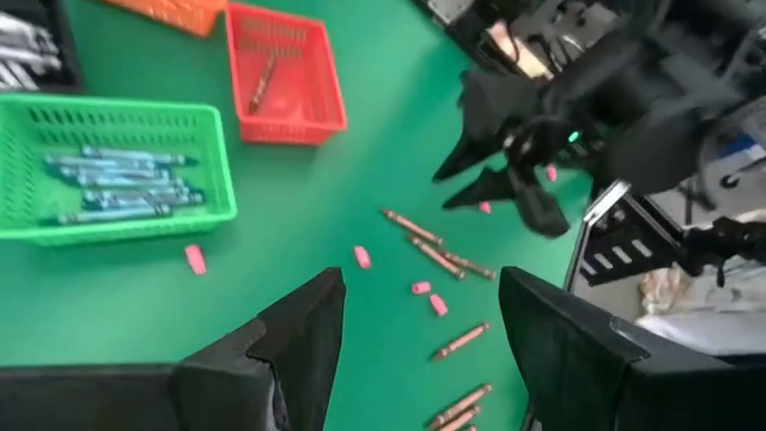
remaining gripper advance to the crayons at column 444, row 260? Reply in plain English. The gripper's remaining advance to be level with the crayons at column 444, row 260 is 0.34 m.
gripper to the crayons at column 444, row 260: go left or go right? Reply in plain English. To center on the crayons at column 444, row 260, the arm must translate right.
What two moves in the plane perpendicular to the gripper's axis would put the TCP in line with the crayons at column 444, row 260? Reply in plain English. The sideways and vertical offset from the gripper's axis to the crayons at column 444, row 260 is 0.06 m right and 0.16 m down.
